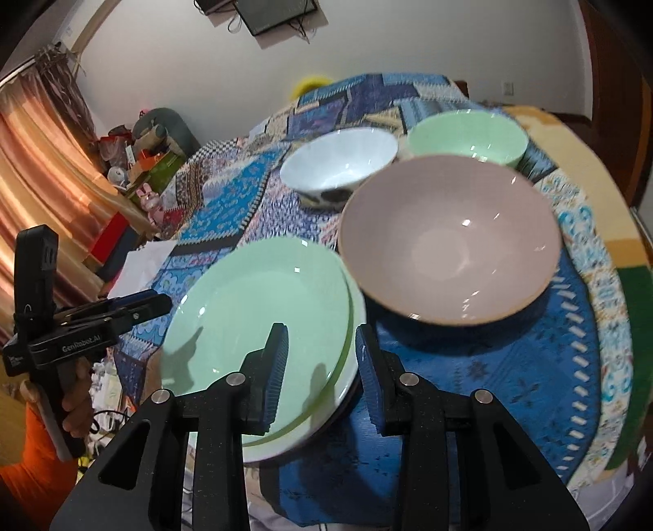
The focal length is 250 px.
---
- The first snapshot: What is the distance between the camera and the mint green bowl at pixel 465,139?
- Maybe 9.8 inches.
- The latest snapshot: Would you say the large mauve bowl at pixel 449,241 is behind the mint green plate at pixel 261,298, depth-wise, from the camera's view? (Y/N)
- N
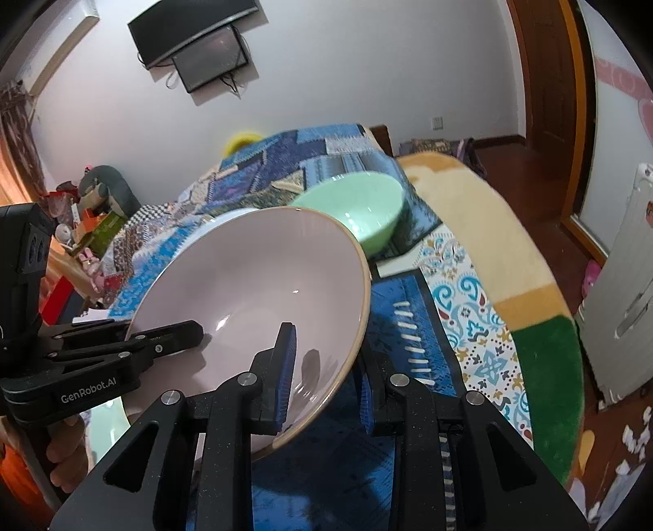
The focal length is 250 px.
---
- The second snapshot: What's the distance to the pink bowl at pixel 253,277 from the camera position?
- The depth is 7.1 inches.
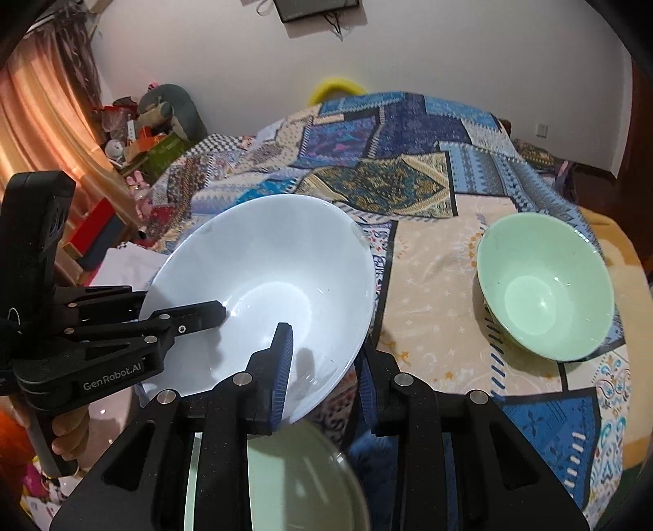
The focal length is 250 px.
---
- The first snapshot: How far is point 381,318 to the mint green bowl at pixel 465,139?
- Somewhere around 10.1 inches.
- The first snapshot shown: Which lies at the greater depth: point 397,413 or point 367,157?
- Point 367,157 is further away.
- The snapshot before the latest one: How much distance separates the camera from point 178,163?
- That's 53.7 inches.
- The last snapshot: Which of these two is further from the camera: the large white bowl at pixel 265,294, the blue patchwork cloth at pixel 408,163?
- I think the blue patchwork cloth.
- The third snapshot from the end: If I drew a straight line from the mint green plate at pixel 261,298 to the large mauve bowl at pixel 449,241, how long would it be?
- They're about 6.6 inches apart.
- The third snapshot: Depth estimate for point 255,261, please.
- I'd estimate 6.9 inches.
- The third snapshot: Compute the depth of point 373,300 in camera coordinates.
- I'd say 4.2 inches.
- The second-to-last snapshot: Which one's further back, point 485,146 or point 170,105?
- It's point 485,146.
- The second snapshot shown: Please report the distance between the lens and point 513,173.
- 47.6 inches or so.
